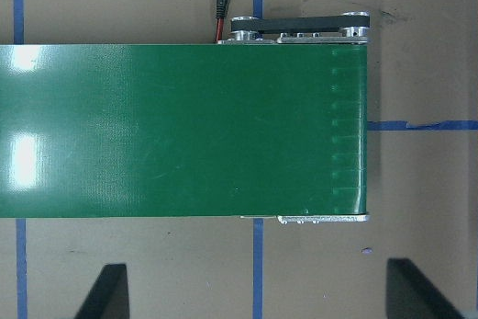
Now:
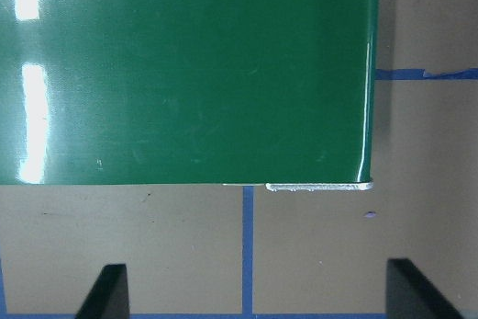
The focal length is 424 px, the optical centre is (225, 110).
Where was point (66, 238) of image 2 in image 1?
[91, 275]
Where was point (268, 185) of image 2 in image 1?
[279, 217]
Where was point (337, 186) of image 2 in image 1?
[338, 218]
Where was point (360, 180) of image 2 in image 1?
[358, 212]
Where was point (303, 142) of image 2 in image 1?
[308, 180]
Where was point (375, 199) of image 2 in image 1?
[371, 237]
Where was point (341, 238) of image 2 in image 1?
[342, 274]
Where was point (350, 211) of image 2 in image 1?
[349, 248]
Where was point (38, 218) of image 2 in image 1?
[66, 256]
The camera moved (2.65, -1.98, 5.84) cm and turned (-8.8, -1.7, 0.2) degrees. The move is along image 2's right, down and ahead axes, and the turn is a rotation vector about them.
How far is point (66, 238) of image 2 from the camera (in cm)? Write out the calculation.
Match in image 1: (91, 275)
Lens distortion: small
With the camera's turn undone = (91, 275) rotated by (8.8, 1.7, -0.2) degrees = (111, 203)
Shift in x = 111 - 66 = 45 px
Pixels from centre = 111 - 225 = -114 px
Depth = (focal length * move right - pixels from centre * move ahead) / shift = (424 * 2.65 - (-114) * 5.84) / 45 = (1123.6 - (-665.76)) / 45 = 1789.36 / 45 = 39.8 cm
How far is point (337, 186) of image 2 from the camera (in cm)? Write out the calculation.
Match in image 1: (338, 218)
Lens distortion: small
With the camera's turn undone = (338, 218) rotated by (8.8, 1.7, -0.2) degrees = (349, 151)
Shift in y = 151 - 186 = -35 px
Pixels from centre = 151 - 110 = 41 px
Depth = (focal length * move down - pixels from centre * move ahead) / shift = (424 * (-1.98) - 41 * 5.84) / (-35) = (-839.52 - 239.44) / (-35) = -1078.96 / (-35) = 30.8 cm
